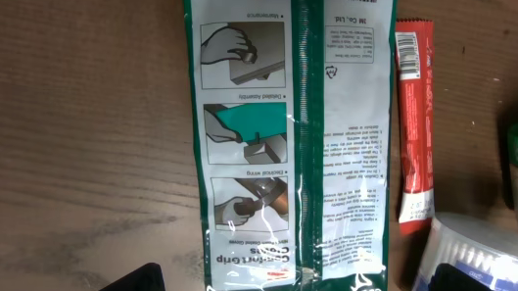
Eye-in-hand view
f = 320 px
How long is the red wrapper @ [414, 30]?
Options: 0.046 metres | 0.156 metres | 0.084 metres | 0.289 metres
0.156 metres
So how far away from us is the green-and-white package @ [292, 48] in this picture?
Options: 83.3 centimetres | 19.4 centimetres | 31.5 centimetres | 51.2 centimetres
19.4 centimetres
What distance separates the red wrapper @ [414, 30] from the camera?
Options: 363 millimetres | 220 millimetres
220 millimetres
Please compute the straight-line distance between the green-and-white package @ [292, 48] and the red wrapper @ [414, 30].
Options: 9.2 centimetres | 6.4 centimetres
9.2 centimetres
